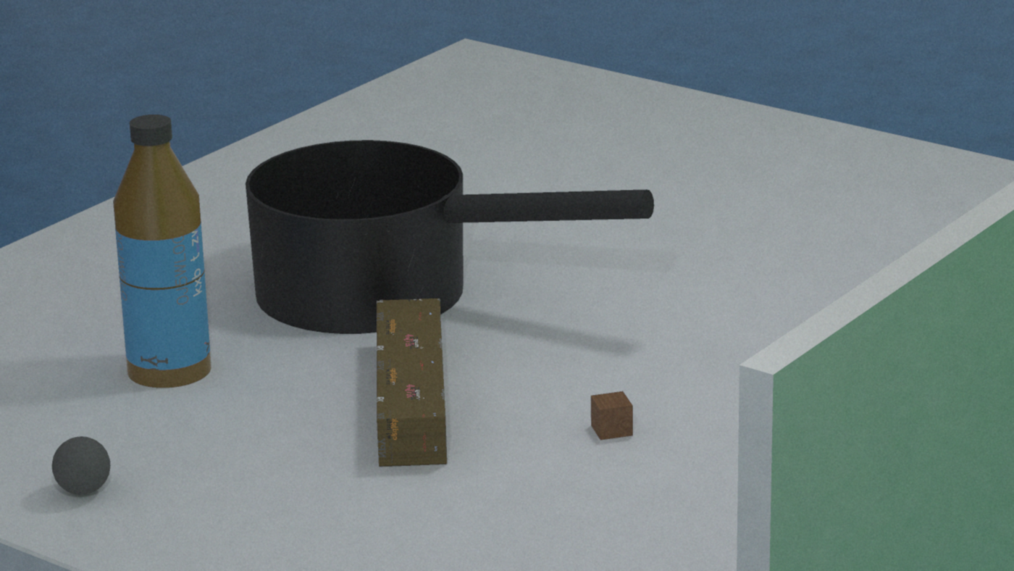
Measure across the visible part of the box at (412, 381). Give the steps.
Physical size ≈ 4.7 cm
Endpoints: (376, 383), (443, 381)
Size in pixels = √((443 − 376)² + (383 − 381)²) = 67 px
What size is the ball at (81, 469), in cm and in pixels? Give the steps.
Physical size ≈ 3.9 cm
Endpoints: (71, 438), (90, 493)
Size in pixels = √((90 − 71)² + (493 − 438)²) = 58 px
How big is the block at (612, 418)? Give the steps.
Physical size ≈ 3.2 cm
Endpoints: (608, 392), (615, 438)
Size in pixels = √((615 − 608)² + (438 − 392)²) = 47 px
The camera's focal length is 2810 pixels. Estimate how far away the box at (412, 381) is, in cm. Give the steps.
Depth = focal length × physical size / size in pixels = 2810 × 4.7 / 67 = 197.1 cm
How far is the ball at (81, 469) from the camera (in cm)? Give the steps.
Depth = focal length × physical size / size in pixels = 2810 × 3.9 / 58 = 188.9 cm
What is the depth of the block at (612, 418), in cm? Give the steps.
Depth = focal length × physical size / size in pixels = 2810 × 3.2 / 47 = 191.3 cm
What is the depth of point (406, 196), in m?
2.273
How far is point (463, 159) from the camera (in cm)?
248.5
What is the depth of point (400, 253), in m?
2.134
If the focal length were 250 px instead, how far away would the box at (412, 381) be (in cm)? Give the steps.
Depth = focal length × physical size / size in pixels = 250 × 4.7 / 67 = 17.5 cm
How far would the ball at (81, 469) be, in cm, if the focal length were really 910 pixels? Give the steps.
Depth = focal length × physical size / size in pixels = 910 × 3.9 / 58 = 61.2 cm
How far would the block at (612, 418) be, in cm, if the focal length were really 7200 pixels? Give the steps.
Depth = focal length × physical size / size in pixels = 7200 × 3.2 / 47 = 490.2 cm
